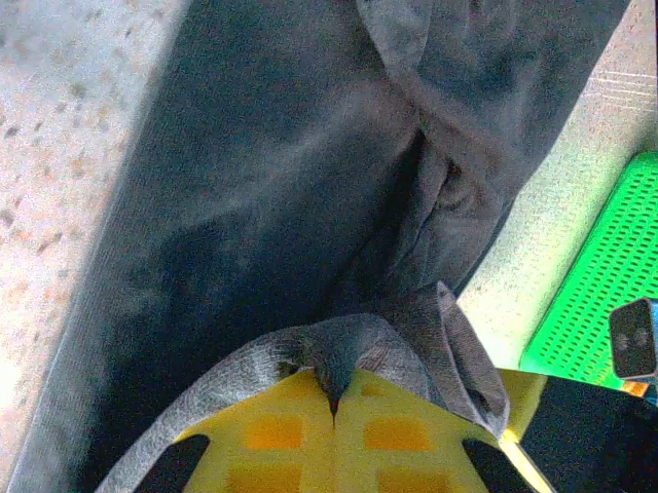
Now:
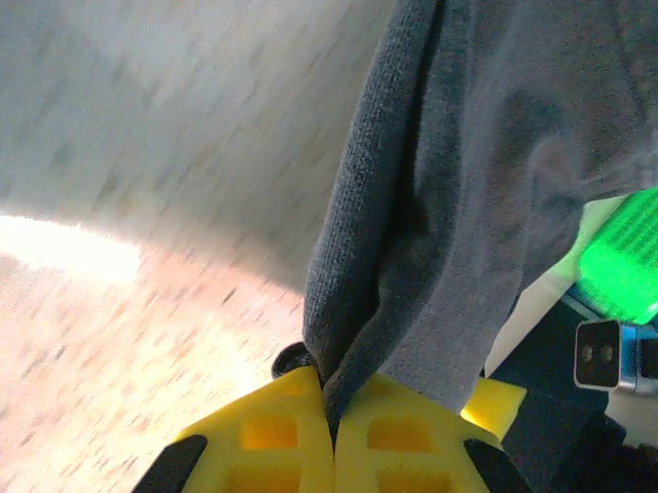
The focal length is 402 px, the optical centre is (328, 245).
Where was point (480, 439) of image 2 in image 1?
on the gripper
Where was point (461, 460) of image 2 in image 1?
on the gripper
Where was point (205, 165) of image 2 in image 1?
out of view
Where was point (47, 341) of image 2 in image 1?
out of view
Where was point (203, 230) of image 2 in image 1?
out of view
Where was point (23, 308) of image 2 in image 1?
out of view
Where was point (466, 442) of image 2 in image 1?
on the gripper
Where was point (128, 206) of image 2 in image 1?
out of view
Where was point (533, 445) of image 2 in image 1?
out of view
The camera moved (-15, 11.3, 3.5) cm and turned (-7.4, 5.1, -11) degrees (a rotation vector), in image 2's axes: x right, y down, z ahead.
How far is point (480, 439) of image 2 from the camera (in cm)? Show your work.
Same point in image 1: it moves with the camera, so can't triangulate
Depth by eye: about 6.2 cm
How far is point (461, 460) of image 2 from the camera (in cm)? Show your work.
Same point in image 1: it moves with the camera, so can't triangulate
Depth by eye: about 5.7 cm
